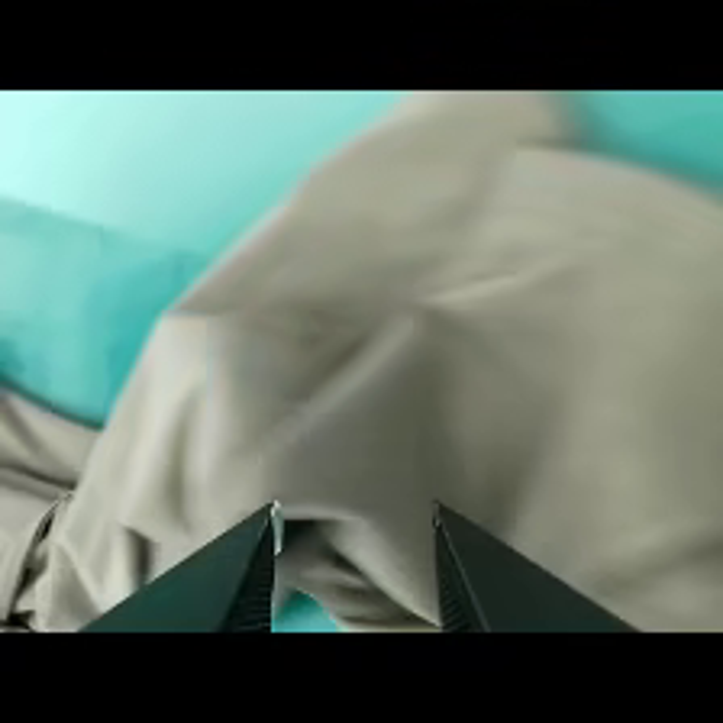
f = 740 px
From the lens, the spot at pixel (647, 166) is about 23.7 centimeters away.
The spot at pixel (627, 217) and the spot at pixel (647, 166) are 1.6 centimeters apart.
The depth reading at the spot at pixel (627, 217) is 24.1 centimeters.
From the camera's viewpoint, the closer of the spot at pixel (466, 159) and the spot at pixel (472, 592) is the spot at pixel (472, 592).
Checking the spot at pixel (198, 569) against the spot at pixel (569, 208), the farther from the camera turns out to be the spot at pixel (569, 208).
